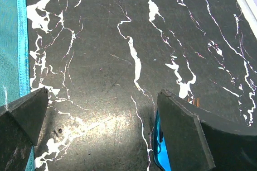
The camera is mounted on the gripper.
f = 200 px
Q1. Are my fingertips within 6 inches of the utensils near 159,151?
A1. Yep.

